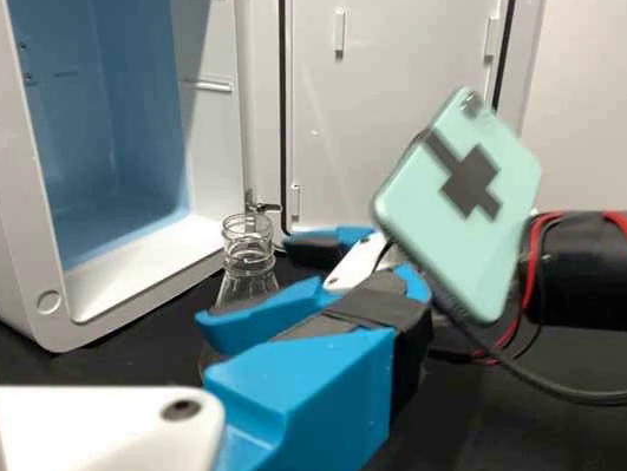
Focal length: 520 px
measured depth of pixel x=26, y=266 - 0.392 meters
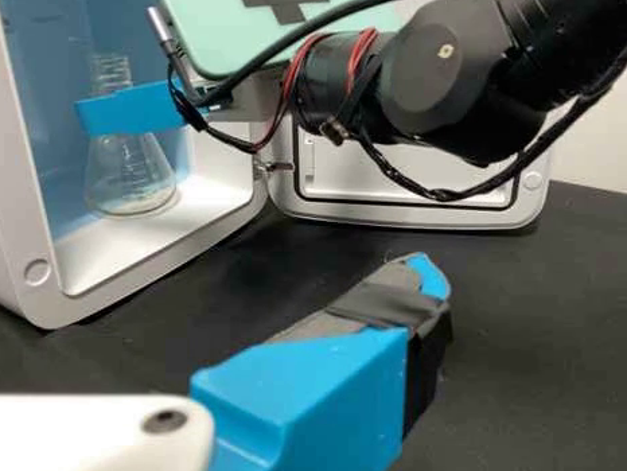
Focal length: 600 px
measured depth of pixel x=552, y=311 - 0.463 meters
